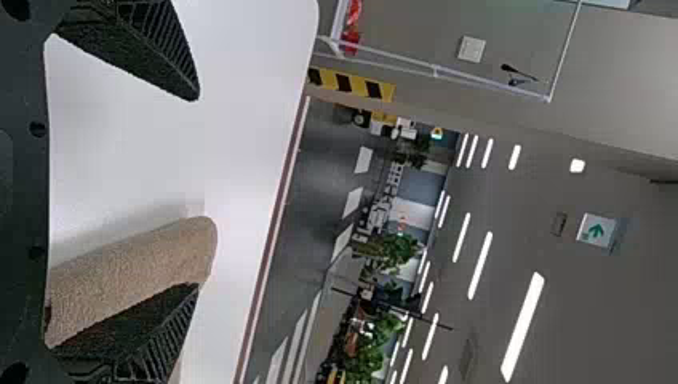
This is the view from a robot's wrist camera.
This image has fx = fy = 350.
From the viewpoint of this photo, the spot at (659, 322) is 2.09 metres away.
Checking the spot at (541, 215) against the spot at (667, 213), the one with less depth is the spot at (667, 213).
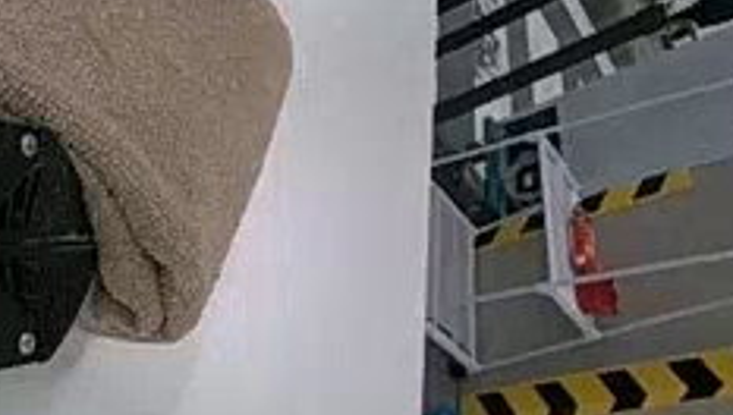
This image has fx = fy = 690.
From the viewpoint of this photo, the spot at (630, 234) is 2.14 metres away.
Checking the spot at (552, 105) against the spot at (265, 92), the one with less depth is the spot at (265, 92).
